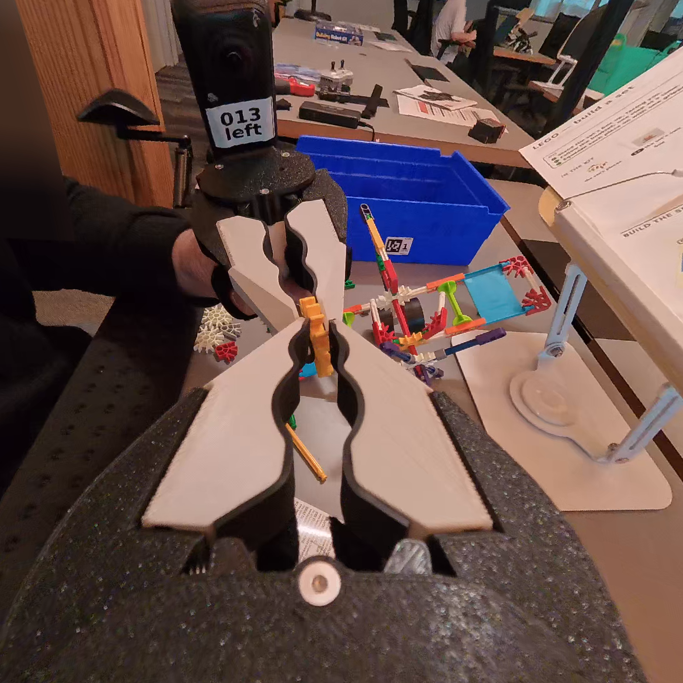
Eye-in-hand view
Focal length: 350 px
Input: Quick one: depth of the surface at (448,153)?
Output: The depth is 82.9 cm.
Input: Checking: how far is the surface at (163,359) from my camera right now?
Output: About 33.9 cm.
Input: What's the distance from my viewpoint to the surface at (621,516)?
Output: That's 32.3 cm.
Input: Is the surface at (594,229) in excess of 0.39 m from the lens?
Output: no
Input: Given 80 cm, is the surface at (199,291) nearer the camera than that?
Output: yes
